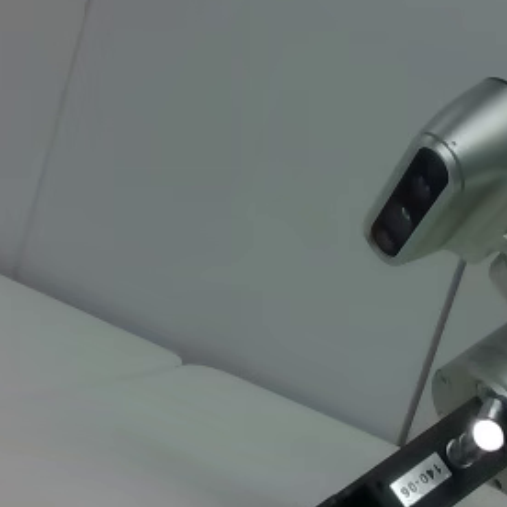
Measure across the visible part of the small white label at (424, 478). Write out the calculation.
Physical size ≈ 2.2 cm
Edges: (398, 497), (443, 465)
Size in pixels = √((443 - 398)² + (497 - 465)²) = 55 px
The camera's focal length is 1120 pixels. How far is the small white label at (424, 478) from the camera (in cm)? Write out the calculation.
Depth = focal length × physical size / size in pixels = 1120 × 2.2 / 55 = 44.8 cm
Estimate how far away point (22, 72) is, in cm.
101.5
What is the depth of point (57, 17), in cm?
99.9
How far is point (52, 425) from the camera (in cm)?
68.3
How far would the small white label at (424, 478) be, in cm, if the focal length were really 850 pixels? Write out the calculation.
Depth = focal length × physical size / size in pixels = 850 × 2.2 / 55 = 34.0 cm
